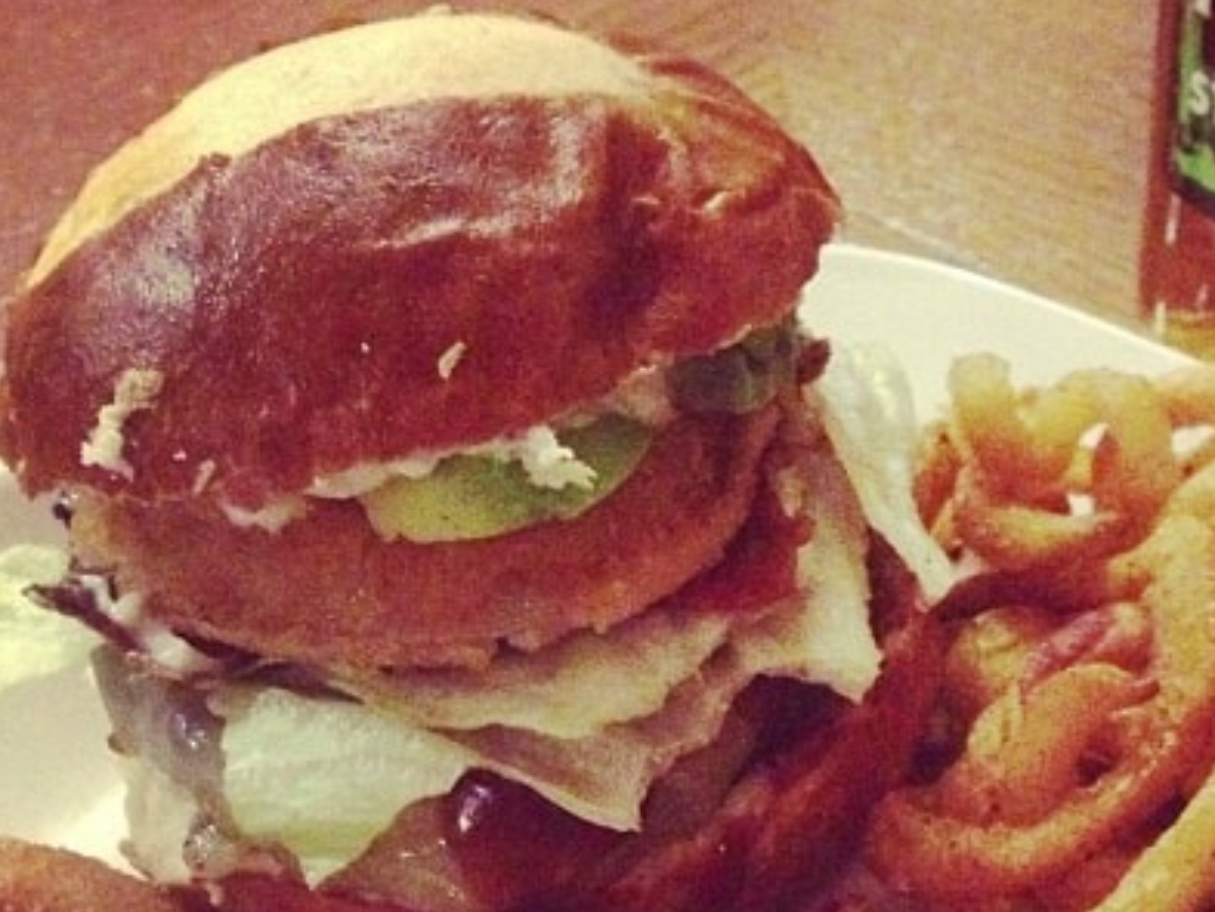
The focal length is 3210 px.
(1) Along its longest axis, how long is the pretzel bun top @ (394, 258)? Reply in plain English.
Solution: Physically, the pretzel bun top @ (394, 258) is about 96 mm in length.
